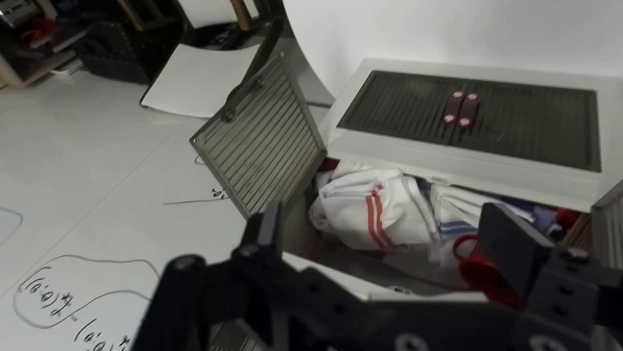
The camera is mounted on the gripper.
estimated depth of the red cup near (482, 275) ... 54.8 centimeters
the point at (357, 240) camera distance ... 64.8 centimeters
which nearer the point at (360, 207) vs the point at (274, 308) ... the point at (274, 308)
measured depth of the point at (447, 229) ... 57.7 centimeters
